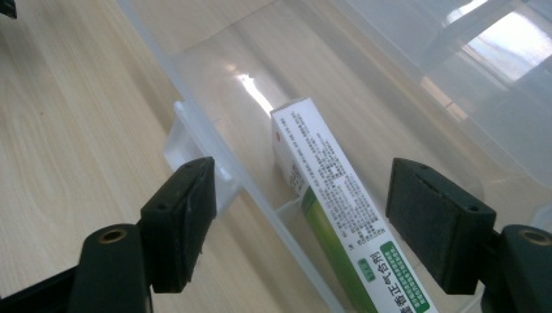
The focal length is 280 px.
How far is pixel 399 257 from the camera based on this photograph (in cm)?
14.7

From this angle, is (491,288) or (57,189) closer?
(491,288)

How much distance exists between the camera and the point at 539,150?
268mm

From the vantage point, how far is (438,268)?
7.6 centimetres

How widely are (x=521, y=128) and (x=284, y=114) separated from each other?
25.7cm

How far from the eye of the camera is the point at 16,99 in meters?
0.294

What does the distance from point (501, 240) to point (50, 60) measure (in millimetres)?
409

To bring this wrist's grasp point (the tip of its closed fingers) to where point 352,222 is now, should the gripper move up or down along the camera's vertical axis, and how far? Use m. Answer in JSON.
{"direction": "down", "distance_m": 0.029}

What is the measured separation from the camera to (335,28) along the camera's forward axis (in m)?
0.317

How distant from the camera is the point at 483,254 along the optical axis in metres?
0.069

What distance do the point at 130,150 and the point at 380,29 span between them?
295 millimetres

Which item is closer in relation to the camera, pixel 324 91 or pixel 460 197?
pixel 460 197

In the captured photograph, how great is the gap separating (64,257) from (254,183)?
174 millimetres

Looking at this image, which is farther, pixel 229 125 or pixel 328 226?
pixel 229 125

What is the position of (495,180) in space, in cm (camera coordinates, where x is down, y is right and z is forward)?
(2.2, 20.2, 25.8)

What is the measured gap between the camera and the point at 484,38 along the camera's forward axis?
310 millimetres

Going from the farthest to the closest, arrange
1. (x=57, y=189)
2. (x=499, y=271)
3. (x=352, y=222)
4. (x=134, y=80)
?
(x=134, y=80) > (x=57, y=189) > (x=352, y=222) > (x=499, y=271)

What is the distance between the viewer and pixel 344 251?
15.0 centimetres

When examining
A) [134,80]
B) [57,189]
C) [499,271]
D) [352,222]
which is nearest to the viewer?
[499,271]

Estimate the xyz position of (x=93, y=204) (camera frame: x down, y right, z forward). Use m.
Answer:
(0.043, -0.165, 0.255)

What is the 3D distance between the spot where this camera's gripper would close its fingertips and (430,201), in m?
0.048

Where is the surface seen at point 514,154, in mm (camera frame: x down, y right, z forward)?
(-2, 227, 266)

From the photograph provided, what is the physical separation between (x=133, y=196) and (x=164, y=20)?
0.679 feet

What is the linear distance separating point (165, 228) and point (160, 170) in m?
0.214

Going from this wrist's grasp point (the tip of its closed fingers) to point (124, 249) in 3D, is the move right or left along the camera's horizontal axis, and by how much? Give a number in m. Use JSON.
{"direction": "left", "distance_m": 0.041}

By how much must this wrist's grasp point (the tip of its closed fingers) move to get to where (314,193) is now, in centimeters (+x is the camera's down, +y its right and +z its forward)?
(1.4, 1.3, 4.6)

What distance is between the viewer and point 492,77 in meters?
0.294
